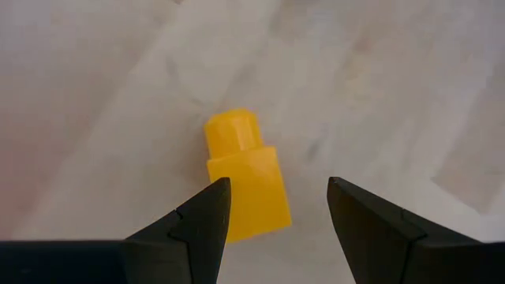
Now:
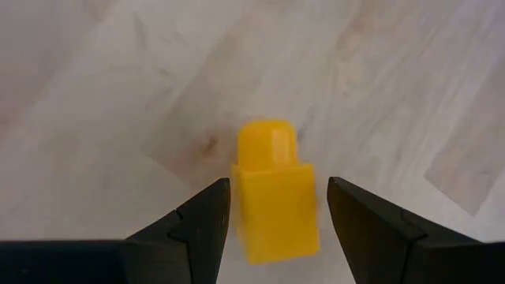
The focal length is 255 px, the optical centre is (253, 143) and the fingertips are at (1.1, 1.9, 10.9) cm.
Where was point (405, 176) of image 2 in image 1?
[413, 180]
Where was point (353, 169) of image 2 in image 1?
[363, 176]
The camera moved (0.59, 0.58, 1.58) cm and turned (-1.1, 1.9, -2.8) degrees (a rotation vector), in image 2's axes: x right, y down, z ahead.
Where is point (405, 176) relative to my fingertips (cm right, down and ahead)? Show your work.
Match in image 1: (413, 180)
Lens distortion: small
Without the rotation = (413, 180) rotated by (1.1, -1.9, 2.8) degrees = (399, 182)
Parallax in x = 399 - 405 = -6 px, too small to triangulate
Estimated depth ≈ 14.9 cm
Right of the camera = (x - centre x) · depth / focal length = (405 - 253) · 14.9 / 255 = 8.9 cm
Down from the camera = (y - centre y) · depth / focal length = (176 - 143) · 14.9 / 255 = 1.9 cm
Offset = (right, down, depth) - fingertips = (8.9, 1.9, 14.9) - (1.1, 1.9, 10.9) = (7.8, 0.0, 4.0) cm
Would the fingertips close on that exact spot? no
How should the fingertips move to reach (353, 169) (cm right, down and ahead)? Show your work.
Match in image 1: (363, 176)
Lens distortion: small
Without the rotation = (363, 176) rotated by (1.1, -1.9, 2.8) degrees = (351, 176)
Parallax in y = 176 - 169 = 7 px, too small to triangulate
Estimated depth ≈ 14.1 cm
Right of the camera = (x - centre x) · depth / focal length = (353 - 253) · 14.1 / 255 = 5.5 cm
Down from the camera = (y - centre y) · depth / focal length = (169 - 143) · 14.1 / 255 = 1.4 cm
Offset = (right, down, depth) - fingertips = (5.5, 1.4, 14.1) - (1.1, 1.9, 10.9) = (4.4, -0.5, 3.2) cm
Would the fingertips close on that exact spot? no
